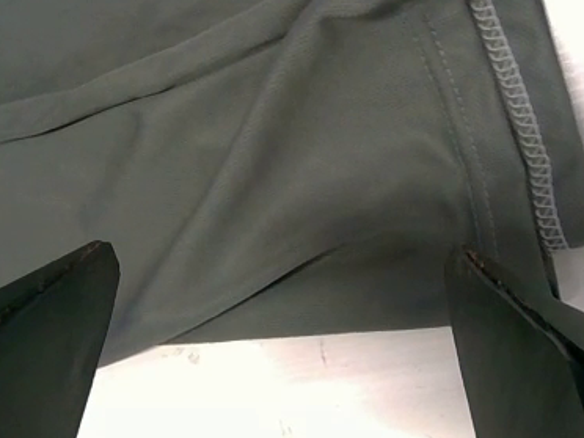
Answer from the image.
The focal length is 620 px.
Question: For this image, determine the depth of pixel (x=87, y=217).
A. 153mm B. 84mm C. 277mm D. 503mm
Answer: C.

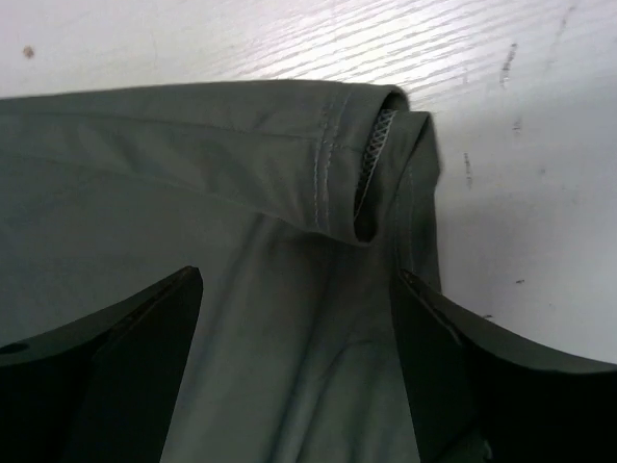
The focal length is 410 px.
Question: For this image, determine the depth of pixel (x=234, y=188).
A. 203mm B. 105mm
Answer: A.

